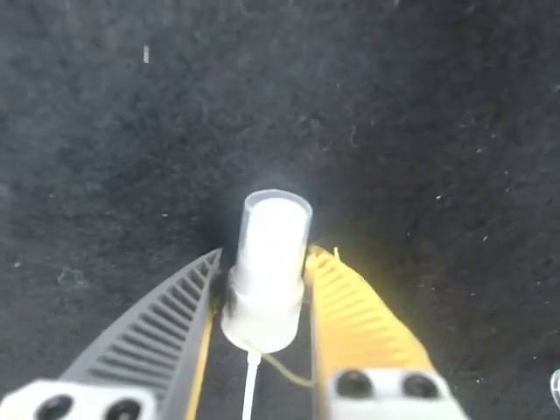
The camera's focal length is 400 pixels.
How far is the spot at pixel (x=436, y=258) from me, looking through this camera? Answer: about 14.5 cm
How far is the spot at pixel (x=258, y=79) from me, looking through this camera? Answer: about 11.0 cm
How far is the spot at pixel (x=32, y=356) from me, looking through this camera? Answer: about 16.6 cm
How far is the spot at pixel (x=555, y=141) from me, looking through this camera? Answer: about 12.1 cm
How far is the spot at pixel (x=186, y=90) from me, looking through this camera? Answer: about 11.1 cm
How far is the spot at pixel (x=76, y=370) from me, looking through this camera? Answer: about 8.0 cm
